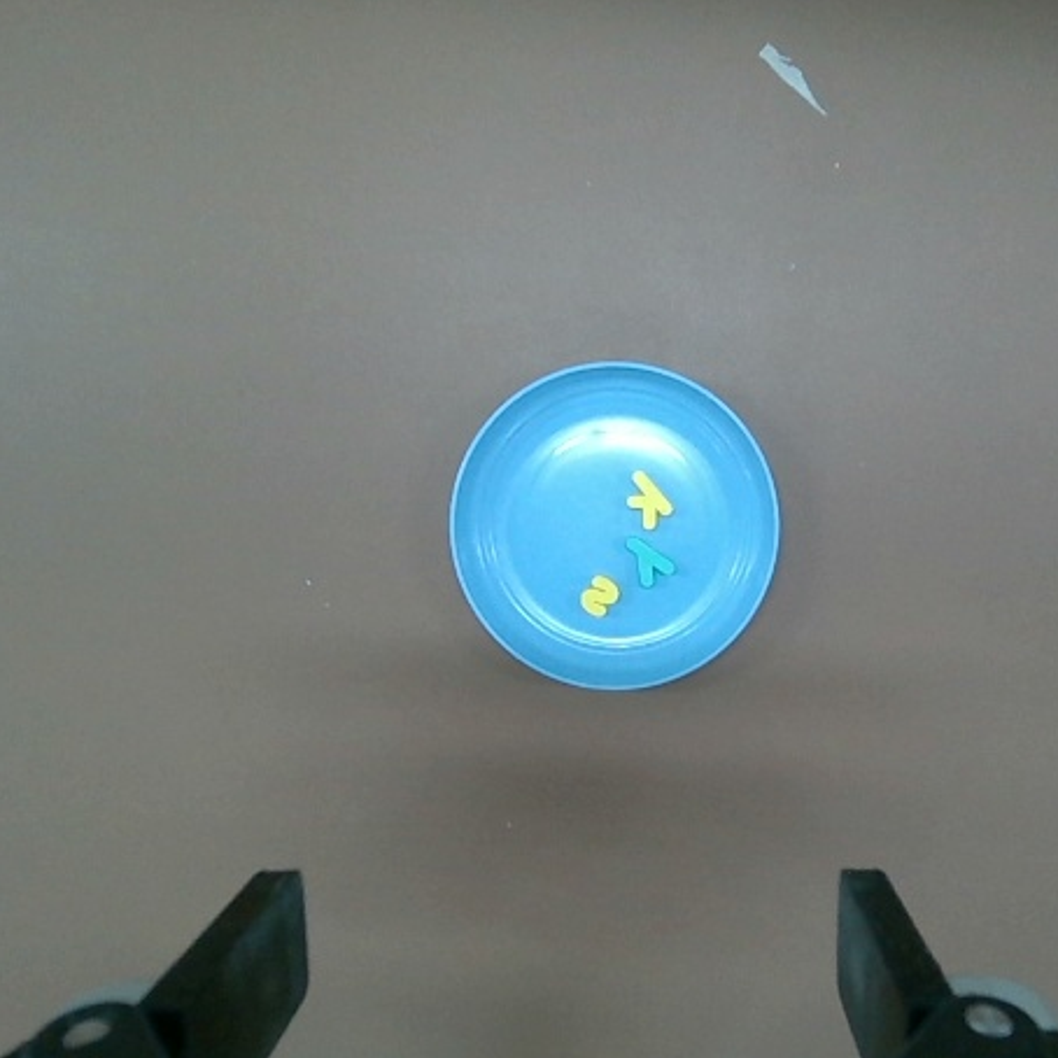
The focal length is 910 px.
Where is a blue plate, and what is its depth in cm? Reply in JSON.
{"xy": [616, 509], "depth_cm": 55.8}
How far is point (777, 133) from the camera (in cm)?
54.2
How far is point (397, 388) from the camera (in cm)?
56.2
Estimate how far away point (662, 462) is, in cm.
55.4
